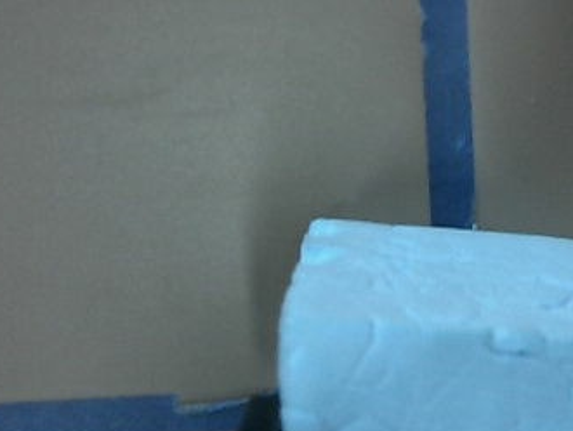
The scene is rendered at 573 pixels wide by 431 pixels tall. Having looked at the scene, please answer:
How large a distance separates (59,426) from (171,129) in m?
0.07

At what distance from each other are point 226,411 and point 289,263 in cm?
3.8

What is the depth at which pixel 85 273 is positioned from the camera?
18.9cm

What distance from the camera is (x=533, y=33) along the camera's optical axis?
0.16 m

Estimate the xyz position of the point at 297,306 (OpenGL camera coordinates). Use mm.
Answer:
(2, -14, -125)

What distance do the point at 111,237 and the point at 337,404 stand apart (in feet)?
0.27

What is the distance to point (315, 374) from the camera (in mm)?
121

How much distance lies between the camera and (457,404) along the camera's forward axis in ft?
0.39

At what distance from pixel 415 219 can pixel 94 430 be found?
3.51 inches

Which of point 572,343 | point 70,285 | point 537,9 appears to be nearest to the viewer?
point 572,343

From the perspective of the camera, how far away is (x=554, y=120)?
16.6 cm

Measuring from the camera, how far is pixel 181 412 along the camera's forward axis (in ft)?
0.64

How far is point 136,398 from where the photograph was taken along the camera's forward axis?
19.5cm

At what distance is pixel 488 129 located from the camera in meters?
0.17

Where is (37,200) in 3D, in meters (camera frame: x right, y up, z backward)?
(-0.054, 0.004, -0.186)

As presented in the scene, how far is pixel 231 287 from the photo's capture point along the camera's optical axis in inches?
7.30

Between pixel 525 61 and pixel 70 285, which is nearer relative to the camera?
pixel 525 61

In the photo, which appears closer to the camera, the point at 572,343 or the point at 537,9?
the point at 572,343

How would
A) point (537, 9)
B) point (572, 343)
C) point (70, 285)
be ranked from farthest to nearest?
point (70, 285) > point (537, 9) > point (572, 343)

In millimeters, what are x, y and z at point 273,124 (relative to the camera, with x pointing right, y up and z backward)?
(-3, 20, -175)

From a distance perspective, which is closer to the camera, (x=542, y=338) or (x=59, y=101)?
(x=542, y=338)

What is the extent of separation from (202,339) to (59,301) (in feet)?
0.11

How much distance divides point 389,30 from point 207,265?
0.07m
